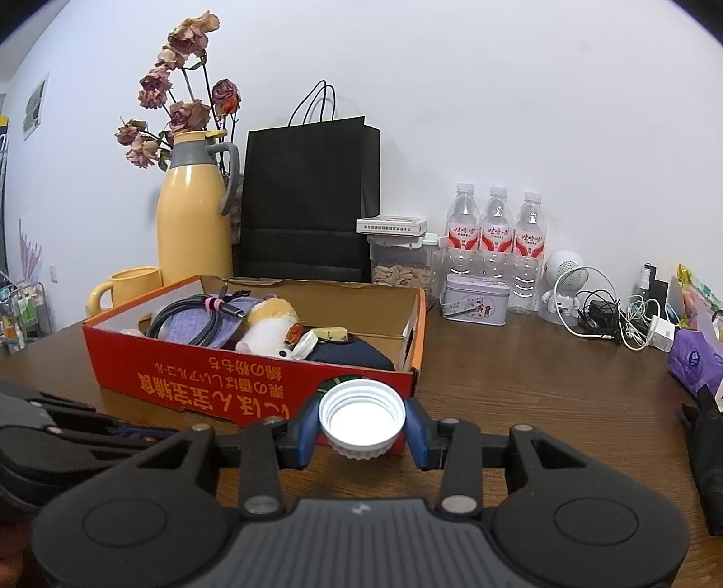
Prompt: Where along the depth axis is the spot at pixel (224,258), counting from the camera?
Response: 0.54 m

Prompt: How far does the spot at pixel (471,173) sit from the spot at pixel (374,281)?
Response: 0.28 m

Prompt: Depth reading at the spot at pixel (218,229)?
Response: 0.51 m

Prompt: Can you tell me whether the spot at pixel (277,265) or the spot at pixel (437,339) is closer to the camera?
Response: The spot at pixel (437,339)

